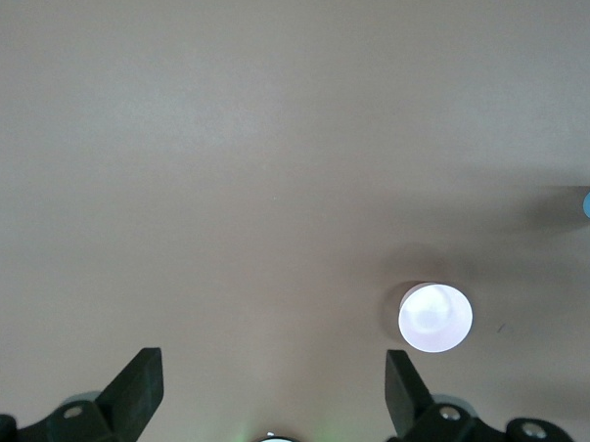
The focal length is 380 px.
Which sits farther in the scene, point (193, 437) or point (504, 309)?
point (193, 437)

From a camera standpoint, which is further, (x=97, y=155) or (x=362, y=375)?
(x=362, y=375)

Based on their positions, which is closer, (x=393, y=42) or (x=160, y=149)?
(x=393, y=42)

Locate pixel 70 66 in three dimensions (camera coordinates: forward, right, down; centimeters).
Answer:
(60.7, -35.7, -24.7)

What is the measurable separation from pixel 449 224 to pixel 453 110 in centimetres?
18.2

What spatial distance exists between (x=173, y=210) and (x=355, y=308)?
13.94 inches

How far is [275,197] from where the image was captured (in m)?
0.628

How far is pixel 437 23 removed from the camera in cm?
56.8

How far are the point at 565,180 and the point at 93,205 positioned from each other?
30.62 inches

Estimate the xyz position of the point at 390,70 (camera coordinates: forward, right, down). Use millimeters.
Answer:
(584, 147, -230)

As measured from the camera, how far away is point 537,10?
0.557m

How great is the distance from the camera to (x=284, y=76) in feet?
1.947

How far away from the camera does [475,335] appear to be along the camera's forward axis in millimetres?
655

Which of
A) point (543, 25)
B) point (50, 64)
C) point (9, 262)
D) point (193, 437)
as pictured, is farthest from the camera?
point (193, 437)

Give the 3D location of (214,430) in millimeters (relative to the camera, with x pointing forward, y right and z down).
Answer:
(715, -154, 403)

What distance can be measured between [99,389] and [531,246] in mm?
820

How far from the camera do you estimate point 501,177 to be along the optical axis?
0.603 meters

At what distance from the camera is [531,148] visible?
0.592 meters

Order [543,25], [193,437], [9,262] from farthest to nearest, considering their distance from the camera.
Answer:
[193,437], [9,262], [543,25]

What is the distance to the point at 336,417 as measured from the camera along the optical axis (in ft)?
2.284

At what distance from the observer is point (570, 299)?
634 mm

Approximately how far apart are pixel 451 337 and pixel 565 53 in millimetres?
475

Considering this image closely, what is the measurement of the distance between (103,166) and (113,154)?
0.027 m
